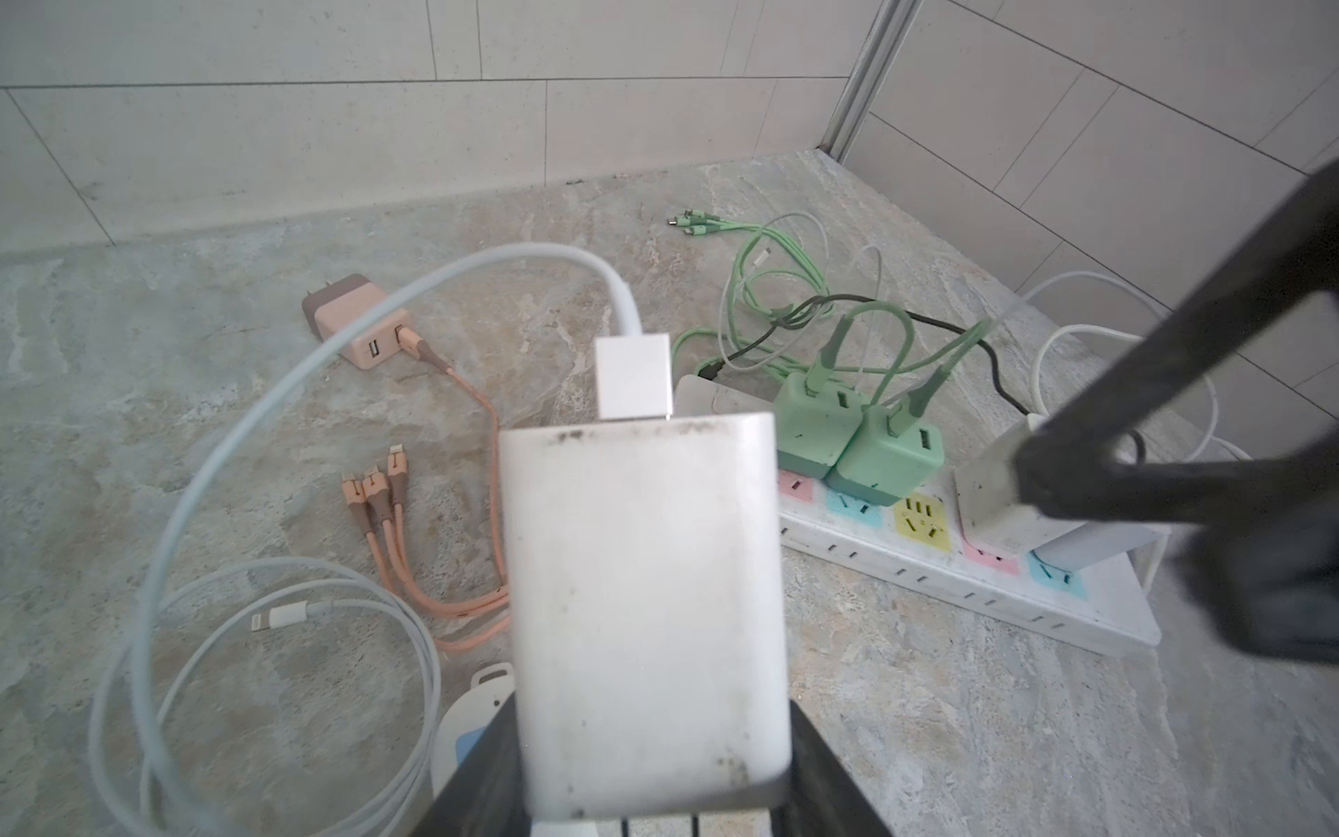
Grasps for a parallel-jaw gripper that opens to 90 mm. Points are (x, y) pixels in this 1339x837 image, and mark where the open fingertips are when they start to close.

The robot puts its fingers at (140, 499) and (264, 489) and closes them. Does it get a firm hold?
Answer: Yes

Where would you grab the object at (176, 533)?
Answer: [[172, 489], [235, 499]]

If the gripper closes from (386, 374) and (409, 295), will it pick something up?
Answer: Yes

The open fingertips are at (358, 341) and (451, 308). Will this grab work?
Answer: No

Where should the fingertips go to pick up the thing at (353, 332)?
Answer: [[362, 309], [425, 373]]

